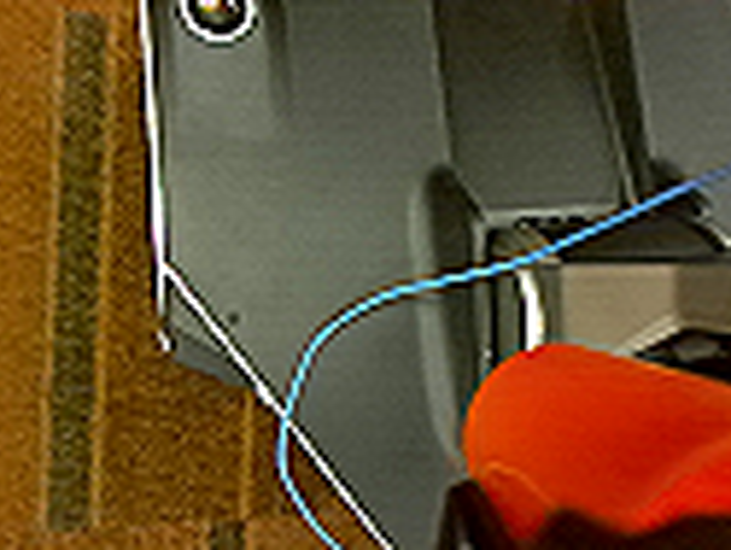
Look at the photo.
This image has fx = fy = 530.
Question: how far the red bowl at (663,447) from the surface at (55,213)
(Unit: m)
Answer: ~0.701 metres

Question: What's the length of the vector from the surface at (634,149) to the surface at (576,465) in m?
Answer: ~0.461 metres

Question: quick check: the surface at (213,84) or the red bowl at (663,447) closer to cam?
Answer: the red bowl at (663,447)

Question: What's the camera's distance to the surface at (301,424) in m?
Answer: ~0.385 metres

